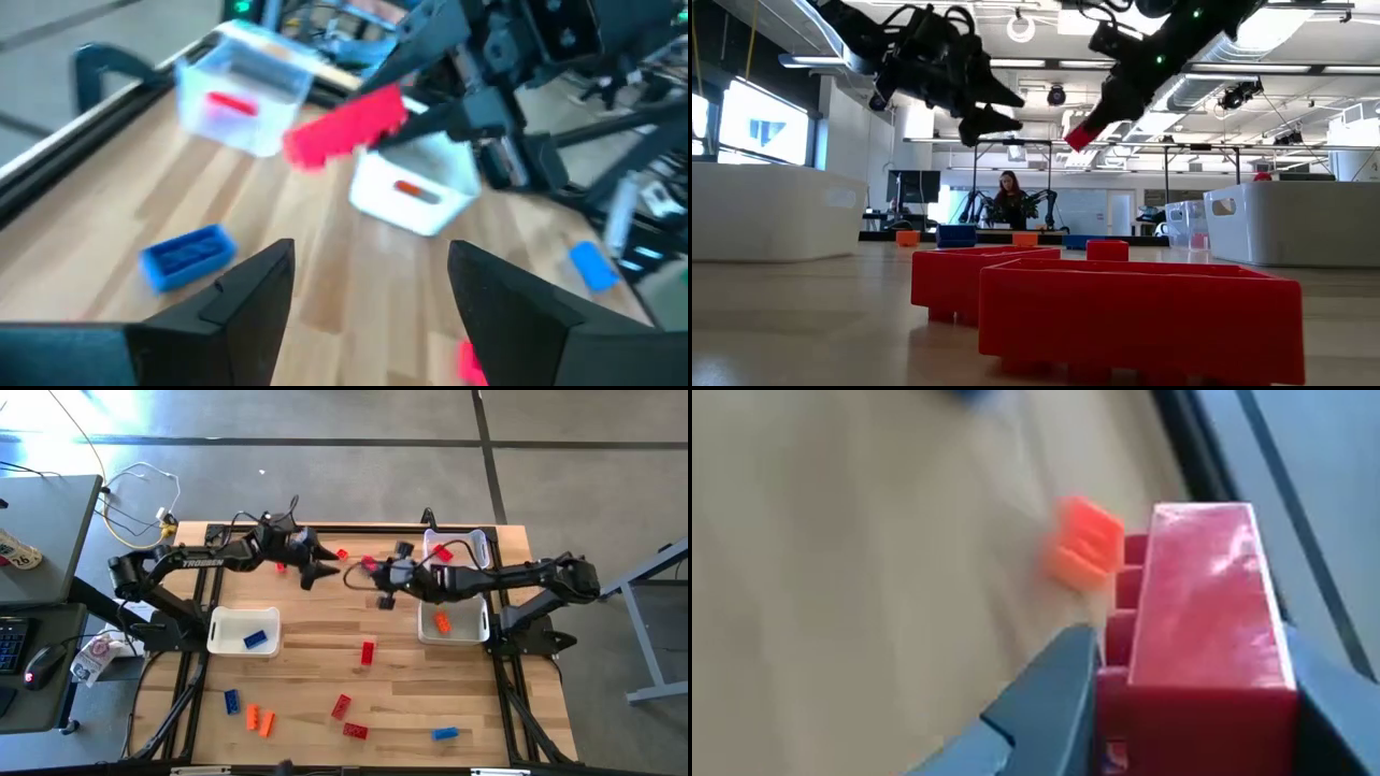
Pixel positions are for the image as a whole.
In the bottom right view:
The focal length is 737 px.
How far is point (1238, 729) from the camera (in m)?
0.082
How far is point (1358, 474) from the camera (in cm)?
232.0
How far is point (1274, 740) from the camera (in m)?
0.081
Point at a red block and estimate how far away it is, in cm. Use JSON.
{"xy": [1195, 609], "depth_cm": 9.9}
